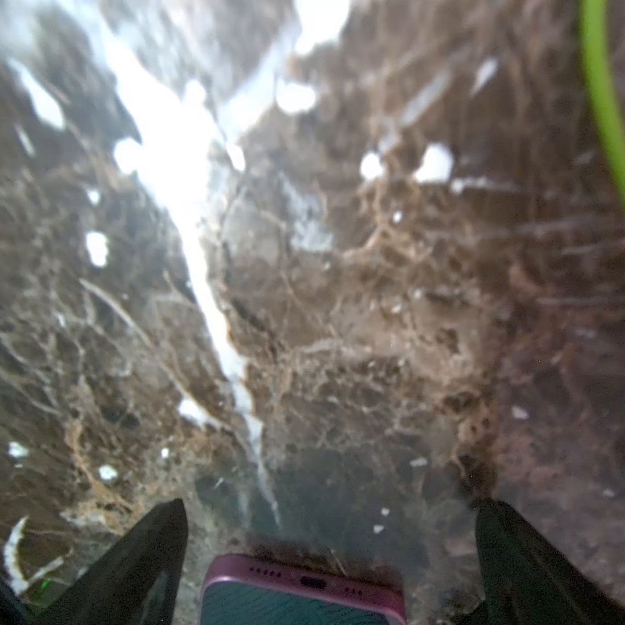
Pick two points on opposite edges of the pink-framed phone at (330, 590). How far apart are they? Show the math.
Actual size ≈ 6.7 cm
Edge pixels: (205, 578), (403, 598)
Apparent size = sqrt((403 - 205)^2 + (598 - 578)^2) = 199 px
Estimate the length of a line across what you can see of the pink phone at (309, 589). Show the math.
Actual size ≈ 6.4 cm
Edge pixels: (202, 589), (391, 589)
Apparent size = 391 - 202 = 189 px
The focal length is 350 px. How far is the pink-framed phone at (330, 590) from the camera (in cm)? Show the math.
Depth = focal length * actual size / apparent size = 350 * 6.7 / 199 = 11.8 cm
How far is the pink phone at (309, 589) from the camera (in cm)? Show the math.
Depth = focal length * actual size / apparent size = 350 * 6.4 / 189 = 11.9 cm
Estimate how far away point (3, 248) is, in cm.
7.2
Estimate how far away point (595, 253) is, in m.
0.06
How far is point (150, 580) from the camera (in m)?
0.08
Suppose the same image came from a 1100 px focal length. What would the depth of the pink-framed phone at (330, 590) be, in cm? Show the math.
Depth = focal length * actual size / apparent size = 1100 * 6.7 / 199 = 37.0 cm
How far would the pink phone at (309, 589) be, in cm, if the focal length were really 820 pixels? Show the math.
Depth = focal length * actual size / apparent size = 820 * 6.4 / 189 = 27.8 cm
